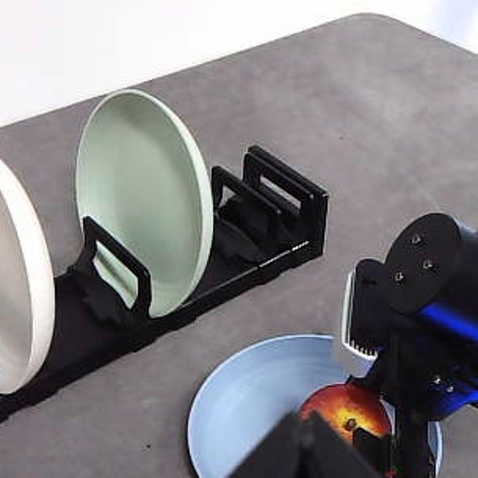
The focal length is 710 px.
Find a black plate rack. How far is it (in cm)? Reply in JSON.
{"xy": [270, 210], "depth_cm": 71.0}
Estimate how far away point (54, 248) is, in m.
0.73
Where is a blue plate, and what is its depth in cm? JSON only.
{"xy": [267, 380], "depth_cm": 60.7}
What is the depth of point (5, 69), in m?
0.86
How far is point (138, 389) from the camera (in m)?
0.60
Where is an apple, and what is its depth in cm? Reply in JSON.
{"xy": [350, 408], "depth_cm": 47.0}
